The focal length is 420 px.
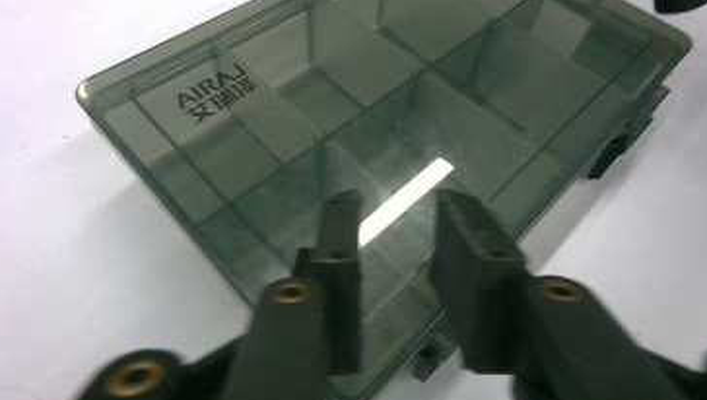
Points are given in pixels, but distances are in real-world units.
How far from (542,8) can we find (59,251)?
28.4cm

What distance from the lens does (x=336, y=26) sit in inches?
9.84

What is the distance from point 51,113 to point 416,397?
0.275 m

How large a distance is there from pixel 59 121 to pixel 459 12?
0.831 feet

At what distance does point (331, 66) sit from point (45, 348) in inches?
7.69

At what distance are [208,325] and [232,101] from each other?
113mm

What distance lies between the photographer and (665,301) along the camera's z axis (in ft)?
0.603

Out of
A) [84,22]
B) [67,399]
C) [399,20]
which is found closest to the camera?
[67,399]

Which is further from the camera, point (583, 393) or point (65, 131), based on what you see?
point (65, 131)

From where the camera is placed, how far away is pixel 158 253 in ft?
0.647

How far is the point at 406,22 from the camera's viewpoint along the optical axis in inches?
9.93

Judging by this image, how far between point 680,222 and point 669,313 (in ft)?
0.162

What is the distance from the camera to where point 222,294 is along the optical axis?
0.180 meters

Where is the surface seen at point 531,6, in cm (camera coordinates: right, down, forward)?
(10.0, -10.9, 23.3)

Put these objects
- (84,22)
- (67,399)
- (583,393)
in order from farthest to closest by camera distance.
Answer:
(84,22), (67,399), (583,393)

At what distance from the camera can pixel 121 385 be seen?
59mm

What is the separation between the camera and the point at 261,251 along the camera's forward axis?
180mm

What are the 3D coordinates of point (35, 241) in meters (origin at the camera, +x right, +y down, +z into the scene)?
(-0.161, 0.021, 0.216)

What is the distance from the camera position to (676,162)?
221mm

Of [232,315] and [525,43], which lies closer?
[232,315]

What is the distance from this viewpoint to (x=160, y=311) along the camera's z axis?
0.181 meters

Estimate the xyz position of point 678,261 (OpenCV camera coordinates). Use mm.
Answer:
(153, 29, 192)

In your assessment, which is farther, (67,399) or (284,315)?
(67,399)
